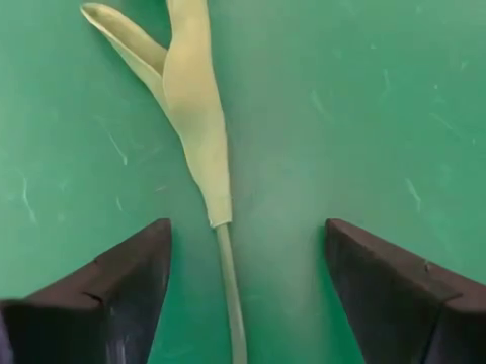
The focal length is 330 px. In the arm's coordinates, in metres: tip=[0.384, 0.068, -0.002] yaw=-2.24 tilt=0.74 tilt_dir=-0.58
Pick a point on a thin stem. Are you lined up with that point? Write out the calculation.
Thin stem: at (229, 278)
Where the gripper would land if it went straight down: (249, 237)
Offset right in the picture ≈ -0.007 m
Offset up in the picture ≈ -0.013 m
Picture right, in the arm's axes = (cos(yaw), sin(yaw)) = (cos(-2.24), sin(-2.24)) = (-0.620, -0.784)
Picture up, in the arm's axes = (-sin(yaw), cos(yaw)) = (0.784, -0.620)
Move = offset right × picture right + offset up × picture up = -0.007 × (-0.620, -0.784) + (-0.013) × (0.784, -0.620) = (-0.006, 0.014) m
Goal = tip + move = (0.384, 0.068) + (-0.006, 0.014) = (0.378, 0.082) m
Distance to move = √((-0.006)² + 0.014²) = 0.015 m
Lined up (within 0.02 m)? 0.015 < 0.02, so yes
